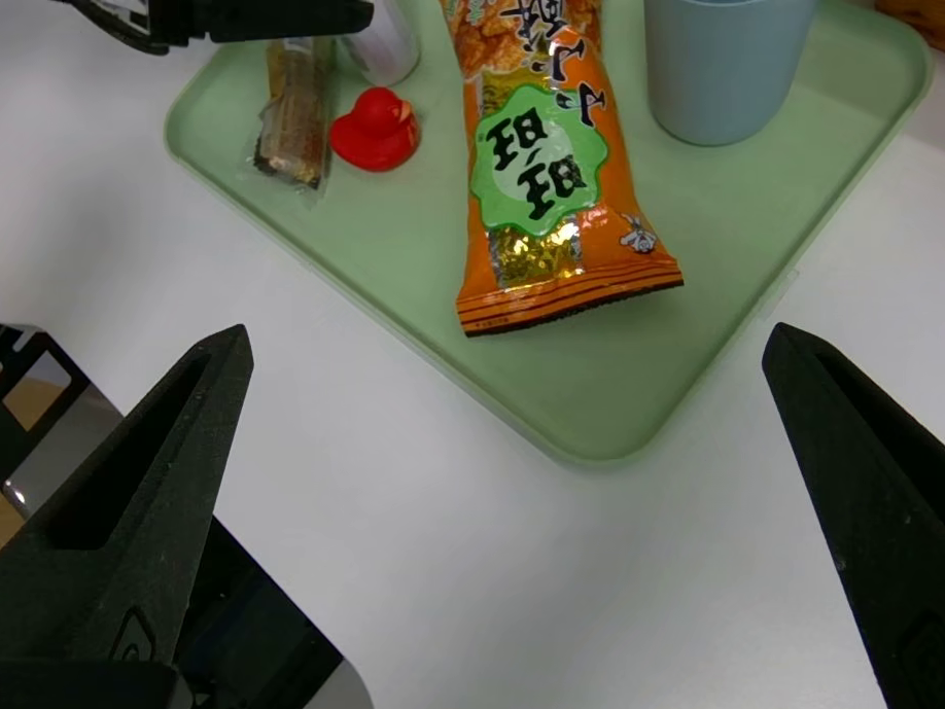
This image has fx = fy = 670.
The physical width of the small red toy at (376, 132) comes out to 4.7 centimetres.
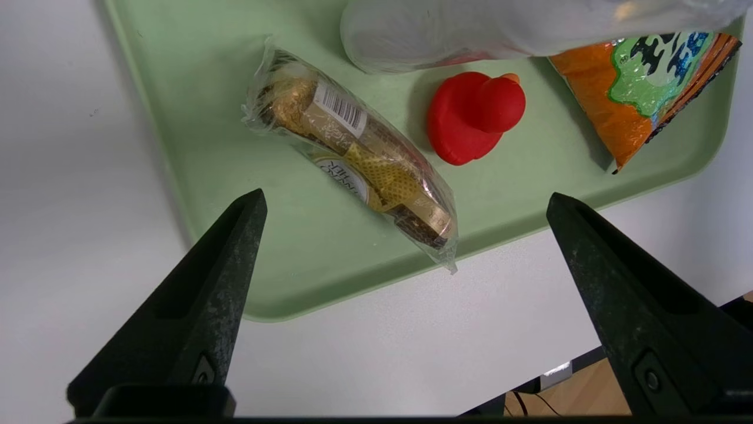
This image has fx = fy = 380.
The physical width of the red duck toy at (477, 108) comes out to 4.5 centimetres.
